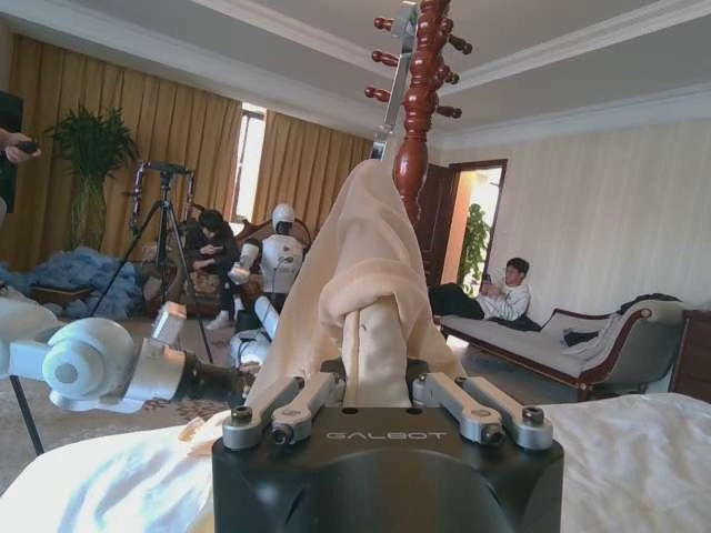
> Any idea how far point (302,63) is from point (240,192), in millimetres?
1668 millimetres
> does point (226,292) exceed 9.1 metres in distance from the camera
no
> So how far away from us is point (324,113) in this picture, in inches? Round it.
194 inches
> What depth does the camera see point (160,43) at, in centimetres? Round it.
387 centimetres
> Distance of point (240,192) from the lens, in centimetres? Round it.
505 centimetres
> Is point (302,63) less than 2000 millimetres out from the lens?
no
